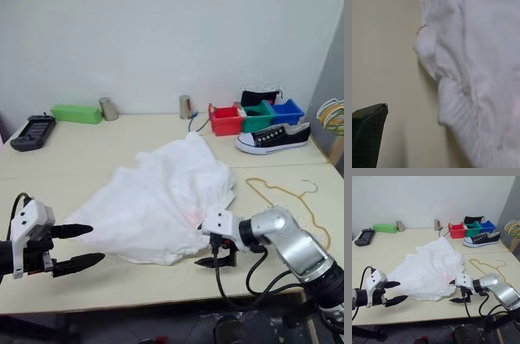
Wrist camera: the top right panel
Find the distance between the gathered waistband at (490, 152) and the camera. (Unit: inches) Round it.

Around 4 inches.

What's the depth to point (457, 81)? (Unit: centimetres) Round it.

That's 11 centimetres.

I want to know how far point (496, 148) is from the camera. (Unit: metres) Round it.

0.10 metres.

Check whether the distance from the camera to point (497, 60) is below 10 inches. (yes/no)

Yes.

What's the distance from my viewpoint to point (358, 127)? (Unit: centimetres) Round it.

About 7 centimetres.

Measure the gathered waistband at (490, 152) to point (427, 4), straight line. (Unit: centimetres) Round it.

My estimate is 13 centimetres.

